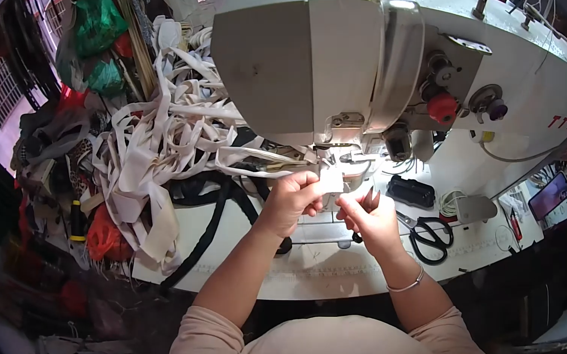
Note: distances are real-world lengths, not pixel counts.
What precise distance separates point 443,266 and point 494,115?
379 mm

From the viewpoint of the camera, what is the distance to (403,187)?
0.464 meters

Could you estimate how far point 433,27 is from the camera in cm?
9.3

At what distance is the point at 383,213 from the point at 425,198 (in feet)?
0.792

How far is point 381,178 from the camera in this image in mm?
480

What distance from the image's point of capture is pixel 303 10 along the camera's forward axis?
10.3 centimetres

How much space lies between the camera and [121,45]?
46.8cm

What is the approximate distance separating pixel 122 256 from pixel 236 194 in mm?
375

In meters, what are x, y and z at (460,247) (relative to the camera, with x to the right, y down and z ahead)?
(0.387, 0.167, 0.386)

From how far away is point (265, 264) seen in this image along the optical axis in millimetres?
325

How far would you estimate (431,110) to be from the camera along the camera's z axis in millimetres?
128

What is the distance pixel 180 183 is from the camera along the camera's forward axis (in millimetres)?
534

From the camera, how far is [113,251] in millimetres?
471

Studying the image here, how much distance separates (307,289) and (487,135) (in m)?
0.407

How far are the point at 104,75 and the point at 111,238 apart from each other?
0.446 m

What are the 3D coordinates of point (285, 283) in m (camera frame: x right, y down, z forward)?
(0.002, 0.205, 0.412)

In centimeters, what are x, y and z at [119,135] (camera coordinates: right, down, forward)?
(-44.6, -10.1, 50.5)
